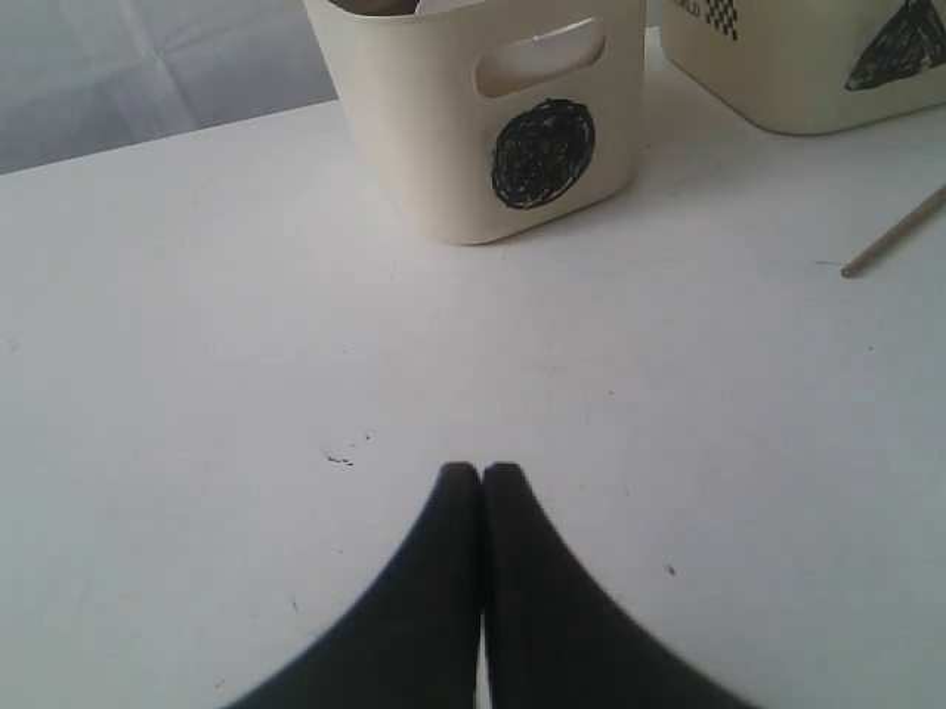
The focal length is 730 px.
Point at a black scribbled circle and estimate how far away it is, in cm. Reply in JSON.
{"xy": [543, 151], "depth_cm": 43.0}
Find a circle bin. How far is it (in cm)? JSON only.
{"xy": [488, 146], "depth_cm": 41.4}
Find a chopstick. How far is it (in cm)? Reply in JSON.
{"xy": [934, 203], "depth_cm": 42.1}
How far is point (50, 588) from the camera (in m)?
0.31
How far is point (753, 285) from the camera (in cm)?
39.4
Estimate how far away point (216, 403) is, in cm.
39.2
